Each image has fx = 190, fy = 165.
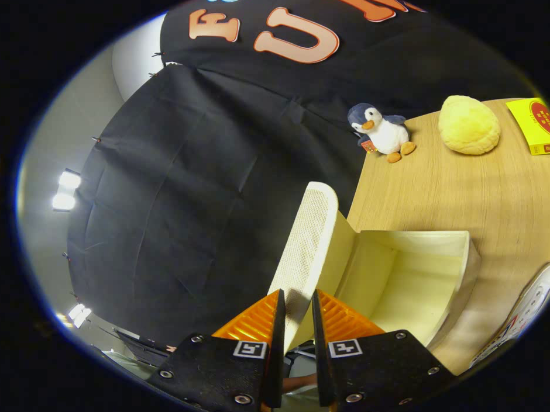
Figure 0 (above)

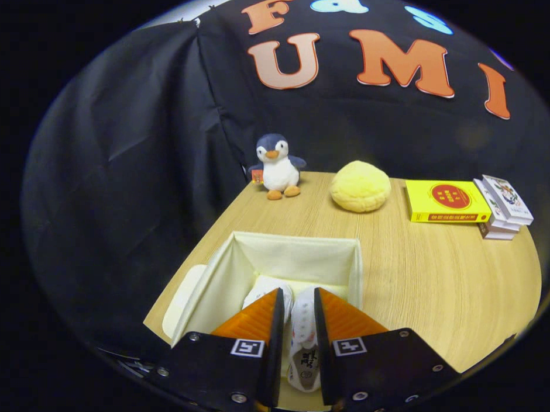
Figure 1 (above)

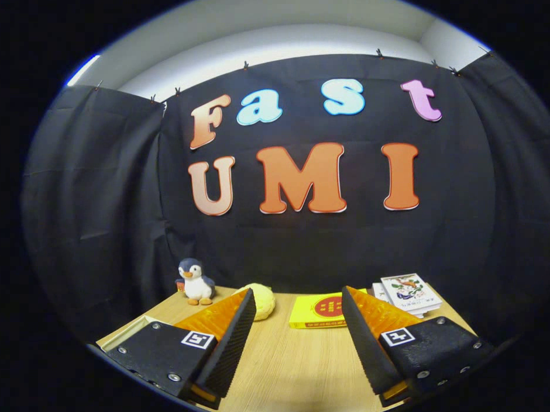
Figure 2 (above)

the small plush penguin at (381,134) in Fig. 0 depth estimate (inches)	17.8
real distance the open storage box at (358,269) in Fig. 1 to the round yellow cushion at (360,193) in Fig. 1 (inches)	12.2
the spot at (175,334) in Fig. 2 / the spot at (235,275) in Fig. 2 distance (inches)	35.2
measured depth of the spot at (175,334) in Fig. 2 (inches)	2.6
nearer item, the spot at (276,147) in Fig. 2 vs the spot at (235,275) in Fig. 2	spot at (276,147) in Fig. 2
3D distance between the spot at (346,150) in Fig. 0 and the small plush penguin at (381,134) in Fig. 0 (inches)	19.7
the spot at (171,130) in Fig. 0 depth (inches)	30.7
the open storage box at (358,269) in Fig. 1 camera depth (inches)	7.6
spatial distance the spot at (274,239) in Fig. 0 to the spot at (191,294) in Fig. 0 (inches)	21.3
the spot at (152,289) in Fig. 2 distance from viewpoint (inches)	35.2
